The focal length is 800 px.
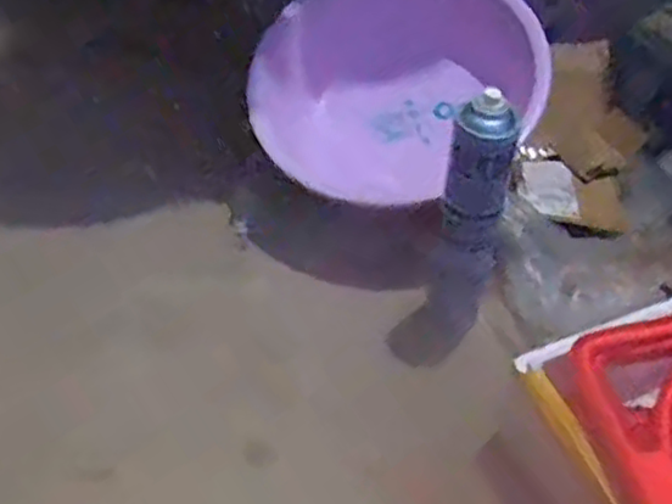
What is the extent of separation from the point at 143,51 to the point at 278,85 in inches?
8.58

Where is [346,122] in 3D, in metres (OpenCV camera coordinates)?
(0.015, -0.189, 1.167)

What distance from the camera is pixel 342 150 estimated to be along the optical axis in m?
1.178

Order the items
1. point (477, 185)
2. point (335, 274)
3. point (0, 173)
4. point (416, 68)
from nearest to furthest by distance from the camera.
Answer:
1. point (477, 185)
2. point (0, 173)
3. point (335, 274)
4. point (416, 68)

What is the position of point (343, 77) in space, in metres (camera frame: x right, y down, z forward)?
(0.012, -0.251, 1.146)

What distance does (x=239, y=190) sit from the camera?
3.363 ft

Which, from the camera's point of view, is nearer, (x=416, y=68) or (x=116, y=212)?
(x=116, y=212)

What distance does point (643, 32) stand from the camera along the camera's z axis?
1135 millimetres

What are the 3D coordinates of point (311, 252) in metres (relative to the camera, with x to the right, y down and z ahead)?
(-0.032, 0.001, 1.034)

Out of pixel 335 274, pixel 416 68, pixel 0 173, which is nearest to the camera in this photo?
pixel 0 173

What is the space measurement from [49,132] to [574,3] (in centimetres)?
76.3

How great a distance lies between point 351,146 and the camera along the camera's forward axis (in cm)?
117.7

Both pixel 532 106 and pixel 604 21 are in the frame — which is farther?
pixel 604 21

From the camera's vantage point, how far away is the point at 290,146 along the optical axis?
1166mm

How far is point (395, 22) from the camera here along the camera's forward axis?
1.113 meters

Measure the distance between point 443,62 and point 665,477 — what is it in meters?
0.674

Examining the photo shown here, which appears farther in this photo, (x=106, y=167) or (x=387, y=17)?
(x=387, y=17)

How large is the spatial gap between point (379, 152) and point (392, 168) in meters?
0.031

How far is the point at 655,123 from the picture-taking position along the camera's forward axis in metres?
1.164

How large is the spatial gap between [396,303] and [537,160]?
1.015 feet

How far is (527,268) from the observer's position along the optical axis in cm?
91.8

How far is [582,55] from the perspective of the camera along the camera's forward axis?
1.189 meters

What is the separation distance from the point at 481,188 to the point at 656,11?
48.7 cm
